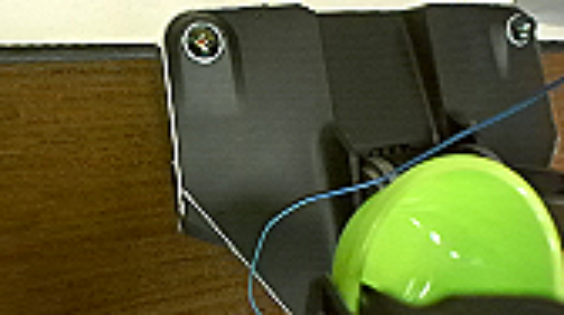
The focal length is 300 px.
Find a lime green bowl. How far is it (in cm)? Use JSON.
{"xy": [448, 236], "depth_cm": 15.6}
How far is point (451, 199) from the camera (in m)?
0.14
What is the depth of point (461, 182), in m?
0.13
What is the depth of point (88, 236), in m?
0.59
